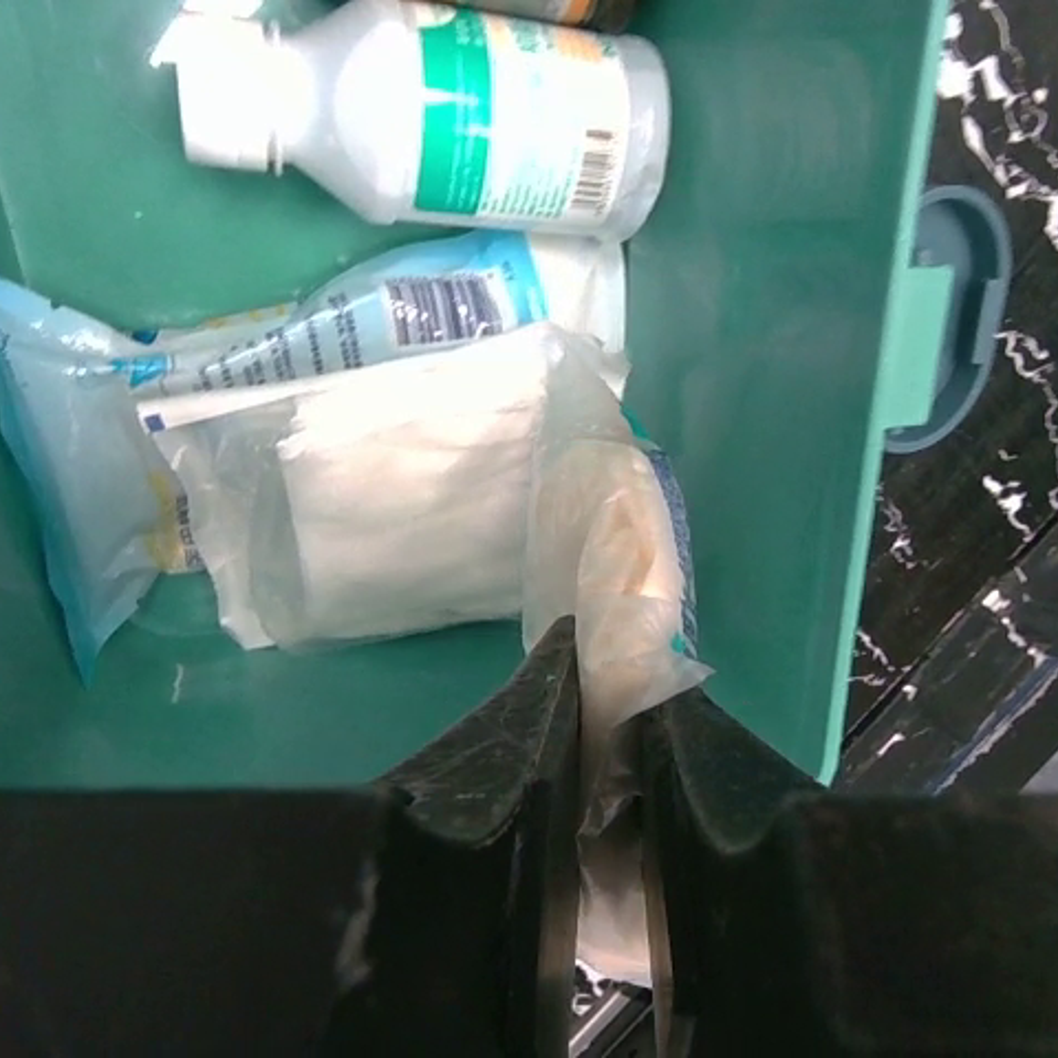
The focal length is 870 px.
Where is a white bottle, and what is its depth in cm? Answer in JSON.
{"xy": [428, 111], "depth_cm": 17.1}
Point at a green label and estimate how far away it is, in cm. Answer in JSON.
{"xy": [452, 49], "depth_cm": 17.1}
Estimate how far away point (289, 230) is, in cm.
20.9
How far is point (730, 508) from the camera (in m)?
0.201
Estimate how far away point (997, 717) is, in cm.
40.2
